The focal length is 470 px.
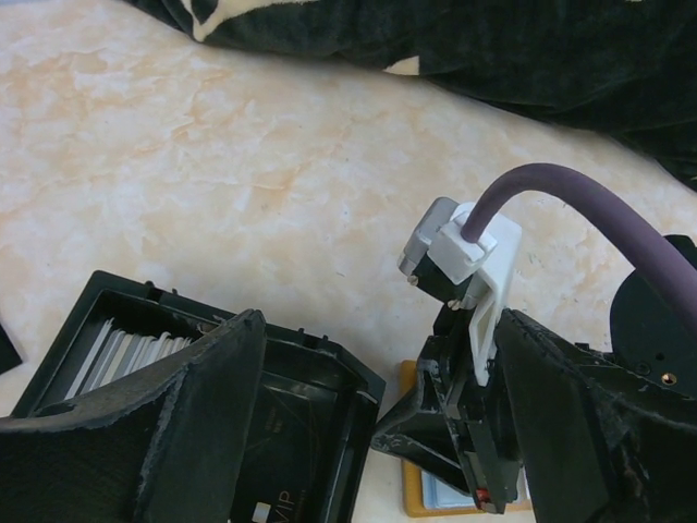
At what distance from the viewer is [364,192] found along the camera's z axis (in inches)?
16.05

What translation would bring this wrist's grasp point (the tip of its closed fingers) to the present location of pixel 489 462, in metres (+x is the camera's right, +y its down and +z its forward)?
(0.057, 0.077, 0.071)

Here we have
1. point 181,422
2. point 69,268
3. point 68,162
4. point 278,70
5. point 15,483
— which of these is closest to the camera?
point 15,483

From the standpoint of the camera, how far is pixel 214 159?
0.396m

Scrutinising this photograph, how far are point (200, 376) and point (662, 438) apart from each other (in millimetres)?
82

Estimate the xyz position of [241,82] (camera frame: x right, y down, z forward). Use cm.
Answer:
(-9.7, -16.3, 43.4)

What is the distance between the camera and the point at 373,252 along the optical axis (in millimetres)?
385

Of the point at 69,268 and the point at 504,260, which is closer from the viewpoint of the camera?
the point at 504,260

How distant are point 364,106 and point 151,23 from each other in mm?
210

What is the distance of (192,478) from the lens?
9.4cm

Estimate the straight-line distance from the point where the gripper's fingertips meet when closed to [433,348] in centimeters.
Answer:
8.7

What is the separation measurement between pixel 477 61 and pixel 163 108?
0.905 ft

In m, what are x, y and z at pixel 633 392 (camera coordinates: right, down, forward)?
(0.050, 0.023, 0.079)

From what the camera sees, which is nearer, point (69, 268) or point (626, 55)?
point (69, 268)

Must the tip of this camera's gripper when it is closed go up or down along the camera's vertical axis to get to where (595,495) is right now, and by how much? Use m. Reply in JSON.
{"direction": "down", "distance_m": 0.022}

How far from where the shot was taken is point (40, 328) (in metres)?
0.320

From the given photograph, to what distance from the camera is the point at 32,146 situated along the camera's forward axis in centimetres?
37.3

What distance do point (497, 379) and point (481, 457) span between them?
39mm

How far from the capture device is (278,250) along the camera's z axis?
1.219 feet

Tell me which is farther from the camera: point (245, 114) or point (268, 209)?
point (245, 114)

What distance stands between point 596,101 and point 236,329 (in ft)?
1.410

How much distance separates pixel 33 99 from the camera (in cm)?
39.0

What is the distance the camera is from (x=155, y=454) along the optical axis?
7.9 centimetres

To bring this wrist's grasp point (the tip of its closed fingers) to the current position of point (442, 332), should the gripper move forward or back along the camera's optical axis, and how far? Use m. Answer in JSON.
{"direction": "forward", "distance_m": 0.093}

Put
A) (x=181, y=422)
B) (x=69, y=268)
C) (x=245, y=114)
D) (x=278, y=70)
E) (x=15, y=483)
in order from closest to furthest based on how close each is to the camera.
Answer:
1. (x=15, y=483)
2. (x=181, y=422)
3. (x=69, y=268)
4. (x=245, y=114)
5. (x=278, y=70)

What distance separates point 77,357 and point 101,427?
0.226 m

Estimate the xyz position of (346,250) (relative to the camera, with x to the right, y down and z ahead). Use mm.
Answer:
(-1, -9, 382)
